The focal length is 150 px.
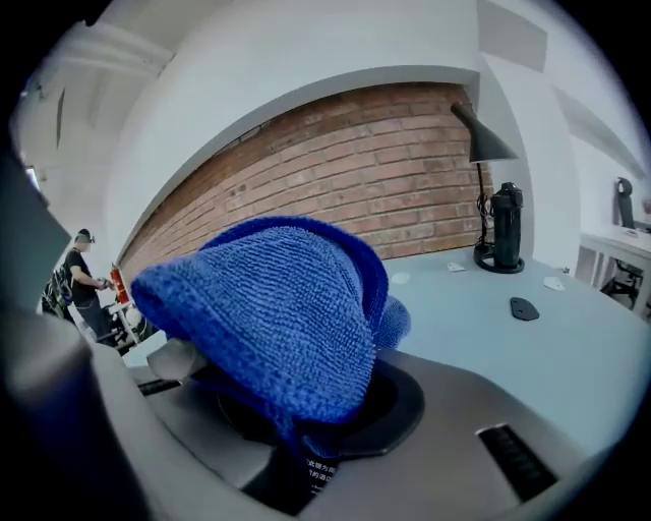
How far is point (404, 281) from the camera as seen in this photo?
373 mm

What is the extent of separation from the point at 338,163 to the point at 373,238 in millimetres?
310

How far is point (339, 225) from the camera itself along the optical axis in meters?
0.57

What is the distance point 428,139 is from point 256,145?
695 millimetres

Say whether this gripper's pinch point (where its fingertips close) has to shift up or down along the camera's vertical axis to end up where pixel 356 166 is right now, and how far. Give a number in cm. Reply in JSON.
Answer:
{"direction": "up", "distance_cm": 39.1}

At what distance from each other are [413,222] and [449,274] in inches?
9.51

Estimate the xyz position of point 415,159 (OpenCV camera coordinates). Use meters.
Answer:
(0.321, -0.360, 0.444)

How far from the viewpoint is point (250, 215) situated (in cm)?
65.0

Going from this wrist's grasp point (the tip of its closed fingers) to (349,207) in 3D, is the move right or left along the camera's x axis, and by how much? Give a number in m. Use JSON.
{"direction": "right", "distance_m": 0.095}

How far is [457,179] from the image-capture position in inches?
16.60

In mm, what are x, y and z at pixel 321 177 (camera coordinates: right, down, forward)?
(-14, -311, 537)

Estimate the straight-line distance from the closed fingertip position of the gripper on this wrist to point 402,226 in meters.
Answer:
0.53

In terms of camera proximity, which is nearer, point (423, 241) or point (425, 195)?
point (425, 195)

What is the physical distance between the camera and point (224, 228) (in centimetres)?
71.0

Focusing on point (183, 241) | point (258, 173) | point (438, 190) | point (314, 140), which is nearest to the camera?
point (438, 190)

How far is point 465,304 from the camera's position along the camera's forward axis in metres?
0.22

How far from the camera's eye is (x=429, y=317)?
0.23 metres

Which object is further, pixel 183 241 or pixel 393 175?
pixel 183 241

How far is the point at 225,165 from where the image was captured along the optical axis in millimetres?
611

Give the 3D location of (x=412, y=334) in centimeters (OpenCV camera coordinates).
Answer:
(13.8, 11.8, 21.1)

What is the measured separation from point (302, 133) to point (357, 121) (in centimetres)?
21.6

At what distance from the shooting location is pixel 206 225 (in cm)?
73.8

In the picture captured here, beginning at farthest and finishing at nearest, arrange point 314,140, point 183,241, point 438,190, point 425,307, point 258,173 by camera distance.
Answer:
point 183,241 → point 258,173 → point 314,140 → point 438,190 → point 425,307

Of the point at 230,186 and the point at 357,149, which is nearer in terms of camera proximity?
the point at 357,149

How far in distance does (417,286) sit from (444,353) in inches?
7.75

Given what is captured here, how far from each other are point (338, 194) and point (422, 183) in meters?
0.31

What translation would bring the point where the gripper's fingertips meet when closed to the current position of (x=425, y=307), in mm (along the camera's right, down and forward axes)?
(199, 39, 151)
